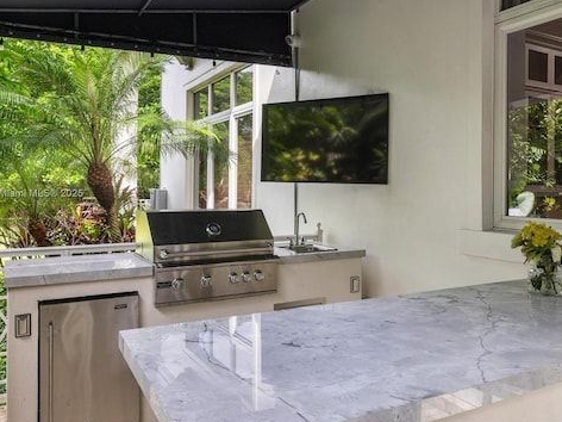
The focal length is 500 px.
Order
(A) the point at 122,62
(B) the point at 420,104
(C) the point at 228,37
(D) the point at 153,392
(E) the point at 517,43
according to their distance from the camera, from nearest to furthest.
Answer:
(D) the point at 153,392 < (E) the point at 517,43 < (B) the point at 420,104 < (C) the point at 228,37 < (A) the point at 122,62

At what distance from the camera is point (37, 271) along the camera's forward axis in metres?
2.61

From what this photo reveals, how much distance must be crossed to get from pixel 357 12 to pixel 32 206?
11.0ft

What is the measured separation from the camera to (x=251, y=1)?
4.14 m

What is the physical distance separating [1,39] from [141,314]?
96.5 inches

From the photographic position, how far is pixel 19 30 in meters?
3.64

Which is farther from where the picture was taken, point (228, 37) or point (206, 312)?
point (228, 37)

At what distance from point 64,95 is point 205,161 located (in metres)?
2.05

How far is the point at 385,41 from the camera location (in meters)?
3.29

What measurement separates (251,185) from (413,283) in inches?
117

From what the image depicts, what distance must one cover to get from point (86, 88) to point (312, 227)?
11.2ft

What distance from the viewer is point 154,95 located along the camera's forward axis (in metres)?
8.16

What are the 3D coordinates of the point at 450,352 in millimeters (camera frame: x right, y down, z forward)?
(421, 349, 1230)

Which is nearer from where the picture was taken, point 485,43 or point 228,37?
point 485,43

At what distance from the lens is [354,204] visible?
12.0ft

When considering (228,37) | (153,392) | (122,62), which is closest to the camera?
(153,392)

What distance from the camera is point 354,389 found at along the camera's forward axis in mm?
1015

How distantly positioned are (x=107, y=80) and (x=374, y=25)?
151 inches

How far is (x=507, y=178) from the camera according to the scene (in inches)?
101

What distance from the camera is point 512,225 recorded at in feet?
8.19

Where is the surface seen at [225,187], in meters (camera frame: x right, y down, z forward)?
(-0.72, -0.31, 6.62)

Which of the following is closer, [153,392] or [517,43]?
[153,392]

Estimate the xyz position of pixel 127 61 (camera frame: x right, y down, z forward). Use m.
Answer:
(-1.88, -1.85, 6.26)
